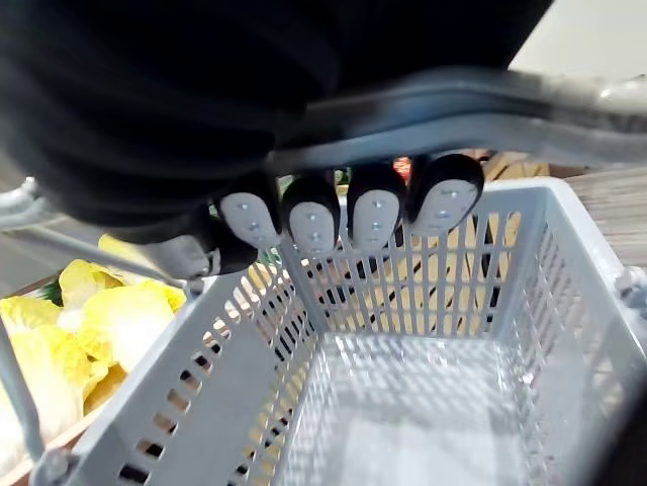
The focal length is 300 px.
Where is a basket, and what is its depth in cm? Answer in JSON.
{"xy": [468, 354], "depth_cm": 34.5}
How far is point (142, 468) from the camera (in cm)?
16.1
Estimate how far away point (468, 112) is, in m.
0.061
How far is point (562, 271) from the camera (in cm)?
17.9
